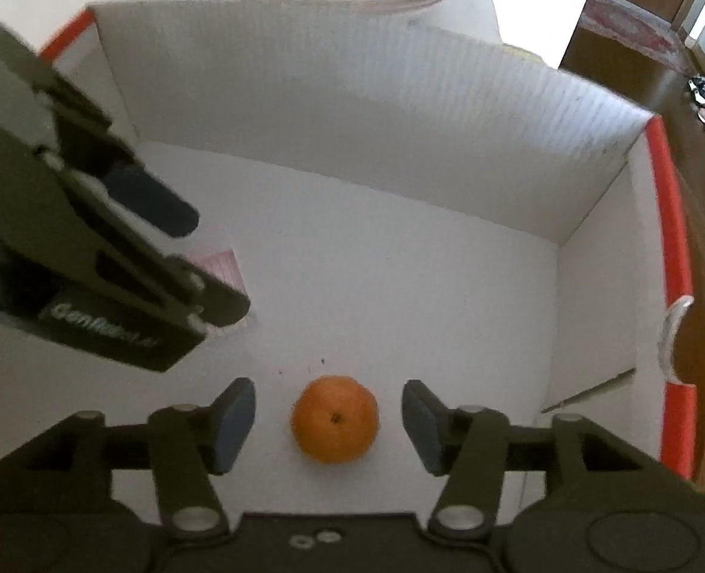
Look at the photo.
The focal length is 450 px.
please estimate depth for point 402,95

Roughly 186 mm.

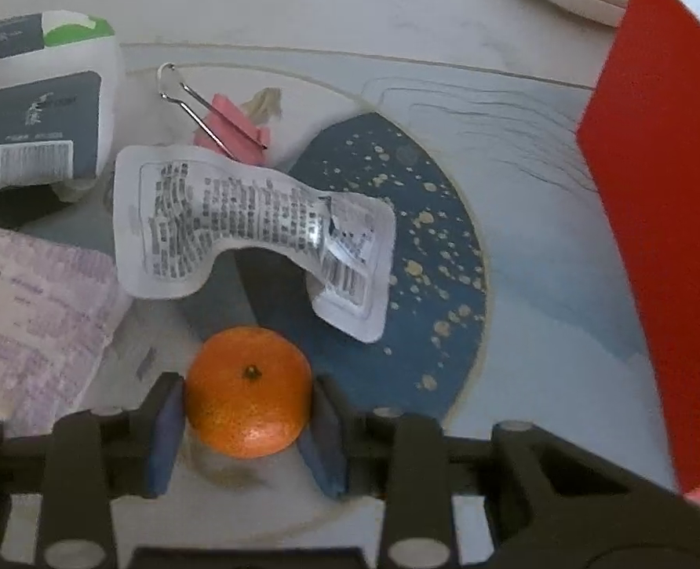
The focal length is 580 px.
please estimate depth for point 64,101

Roughly 204 mm.

